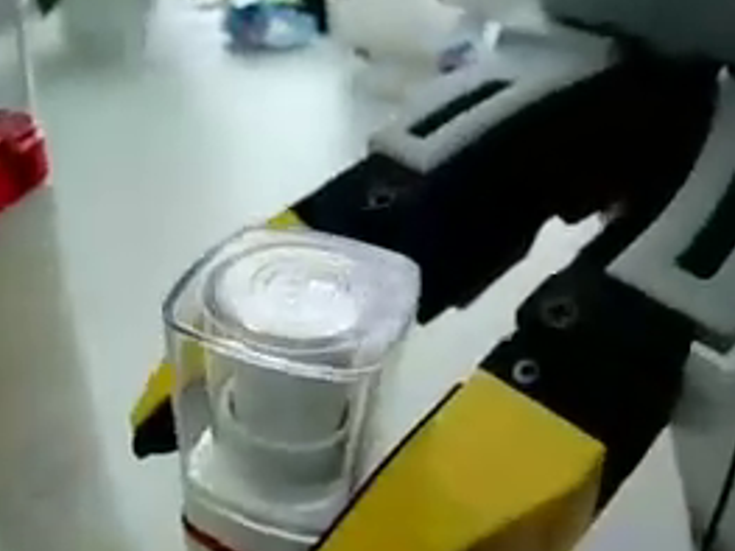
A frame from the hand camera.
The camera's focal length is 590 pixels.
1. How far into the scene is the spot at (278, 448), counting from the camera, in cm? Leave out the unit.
7.3
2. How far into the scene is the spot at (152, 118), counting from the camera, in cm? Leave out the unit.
50.4
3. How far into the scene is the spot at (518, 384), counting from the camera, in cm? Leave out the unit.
7.6
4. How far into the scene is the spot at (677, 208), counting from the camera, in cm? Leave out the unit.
8.8
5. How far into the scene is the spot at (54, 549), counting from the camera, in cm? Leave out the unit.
11.8
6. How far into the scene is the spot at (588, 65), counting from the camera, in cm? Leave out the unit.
11.5
